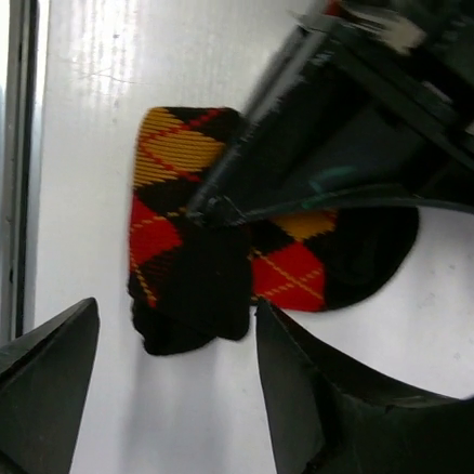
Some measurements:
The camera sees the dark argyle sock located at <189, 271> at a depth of 6.9 in.
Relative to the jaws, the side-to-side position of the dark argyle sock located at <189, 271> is 0.2 in right.
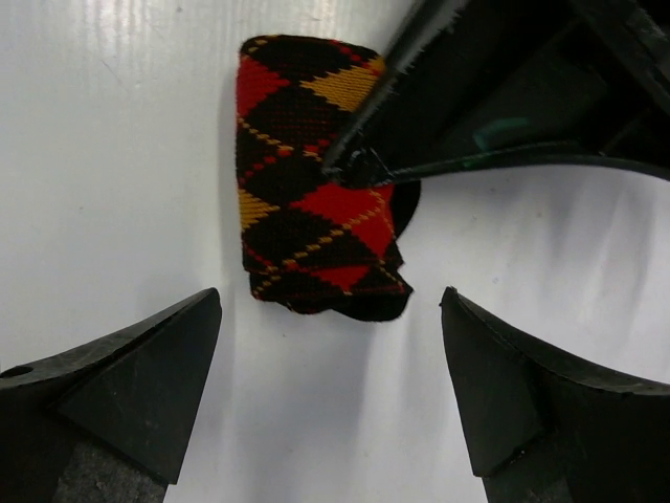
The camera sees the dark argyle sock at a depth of 5.5 in.
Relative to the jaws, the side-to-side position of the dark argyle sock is 0.1 in left.
